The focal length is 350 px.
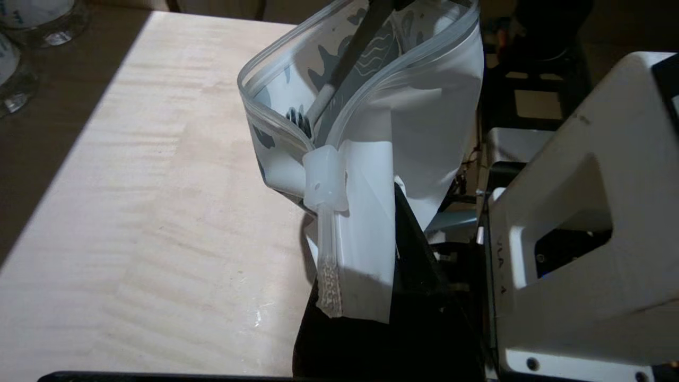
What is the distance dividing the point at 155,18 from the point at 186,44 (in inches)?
2.06

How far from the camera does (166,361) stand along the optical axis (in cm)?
19.7

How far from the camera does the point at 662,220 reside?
0.161 metres

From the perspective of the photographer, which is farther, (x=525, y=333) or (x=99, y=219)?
(x=525, y=333)

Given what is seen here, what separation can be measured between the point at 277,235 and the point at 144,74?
0.631 feet

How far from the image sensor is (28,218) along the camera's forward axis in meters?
0.235

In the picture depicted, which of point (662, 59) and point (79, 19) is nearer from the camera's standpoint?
point (662, 59)

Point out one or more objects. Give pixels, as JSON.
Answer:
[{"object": "white zip slider", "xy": [325, 177]}]

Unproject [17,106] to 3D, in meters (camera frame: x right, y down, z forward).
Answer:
(-0.257, -0.073, 0.274)

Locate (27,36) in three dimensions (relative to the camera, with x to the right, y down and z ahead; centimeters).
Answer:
(-26.5, -13.8, 29.3)

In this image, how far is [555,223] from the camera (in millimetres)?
319

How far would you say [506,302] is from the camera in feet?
1.108

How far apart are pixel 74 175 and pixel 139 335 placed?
0.434ft

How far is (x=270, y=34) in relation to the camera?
318mm

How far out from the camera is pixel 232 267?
0.729 ft

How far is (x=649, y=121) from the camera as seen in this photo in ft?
0.573

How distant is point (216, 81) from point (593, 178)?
0.992 ft

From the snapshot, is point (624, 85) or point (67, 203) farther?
point (67, 203)
